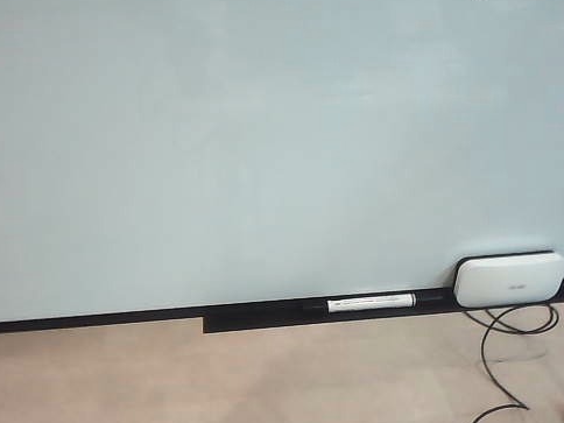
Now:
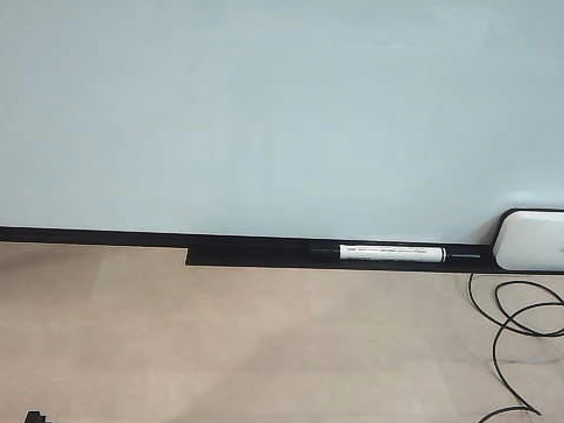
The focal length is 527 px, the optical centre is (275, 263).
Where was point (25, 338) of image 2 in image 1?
[49, 386]
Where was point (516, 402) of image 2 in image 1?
[507, 400]
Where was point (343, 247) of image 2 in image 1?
[330, 302]
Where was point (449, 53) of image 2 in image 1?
[396, 151]
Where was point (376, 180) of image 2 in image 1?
[351, 248]
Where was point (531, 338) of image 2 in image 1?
[516, 336]
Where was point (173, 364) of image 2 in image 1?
[188, 396]
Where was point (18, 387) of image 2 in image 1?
out of view
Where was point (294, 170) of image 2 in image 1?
[283, 248]
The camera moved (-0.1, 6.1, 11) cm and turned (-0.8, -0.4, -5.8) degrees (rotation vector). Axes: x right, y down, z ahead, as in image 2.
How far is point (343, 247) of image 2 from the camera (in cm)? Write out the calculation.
In image 1: (330, 302)
Lens distortion: small
With the camera's turn undone = (330, 302) rotated by (0.8, 0.4, 5.8) degrees = (330, 300)
Shift in y = 300 − 247 = 53 px
Pixels from centre = 300 − 263 = 37 px
Depth = (focal length × move down − pixels from centre × move ahead) ÷ shift = (527 × 6.1 − 37 × 11) ÷ 53 = (3214.7 − 407) ÷ 53 = 2807.7 ÷ 53 = 53.0 cm
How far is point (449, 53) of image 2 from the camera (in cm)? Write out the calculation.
In image 1: (396, 151)
Lens distortion: small
With the camera's turn undone = (396, 151) rotated by (0.8, 0.4, 5.8) degrees = (411, 156)
Shift in y = 156 − 53 = 103 px
Pixels from centre = 156 − 263 = -107 px
Depth = (focal length × move down − pixels from centre × move ahead) ÷ shift = (527 × 6.1 − (-107) × 11) ÷ 103 = (3214.7 − (-1177)) ÷ 103 = 4391.7 ÷ 103 = 42.6 cm
